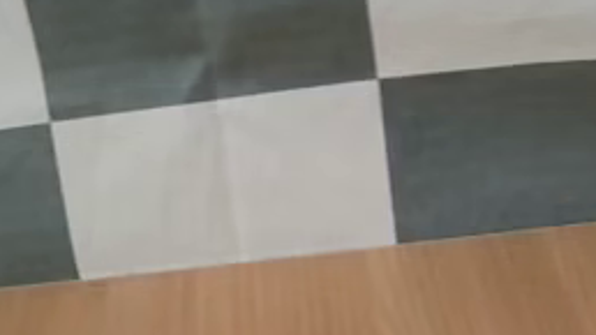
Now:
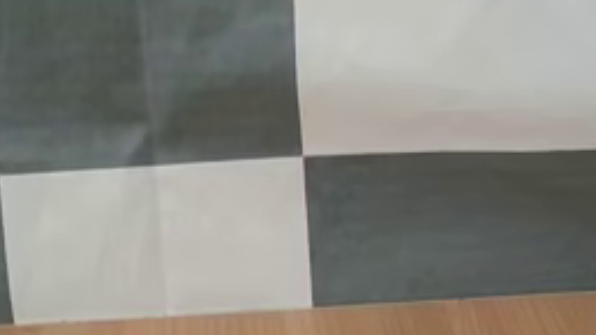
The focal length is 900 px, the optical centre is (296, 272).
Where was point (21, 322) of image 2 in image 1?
[88, 277]
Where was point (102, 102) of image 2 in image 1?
[155, 35]
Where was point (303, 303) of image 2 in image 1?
[386, 240]
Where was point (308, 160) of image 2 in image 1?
[384, 83]
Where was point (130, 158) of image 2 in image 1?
[189, 93]
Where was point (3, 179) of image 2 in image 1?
[56, 125]
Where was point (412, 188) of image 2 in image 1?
[501, 107]
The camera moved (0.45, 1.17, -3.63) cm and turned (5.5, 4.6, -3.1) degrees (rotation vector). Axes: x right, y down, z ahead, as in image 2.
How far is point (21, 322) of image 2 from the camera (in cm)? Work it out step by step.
Match in image 1: (88, 277)
Lens distortion: small
Corrected for the turn = (88, 277) rotated by (-5.5, -4.6, 3.1) degrees = (7, 351)
Parallax in y = 351 - 322 = 29 px
Pixels from centre = 351 - 272 = 79 px
Depth = (focal length * move down - pixels from centre * move ahead) / parallax = (900 * 1.17 - 79 * (-3.63)) / 29 = (1053 - (-286.77)) / 29 = 1339.77 / 29 = 46.2 cm
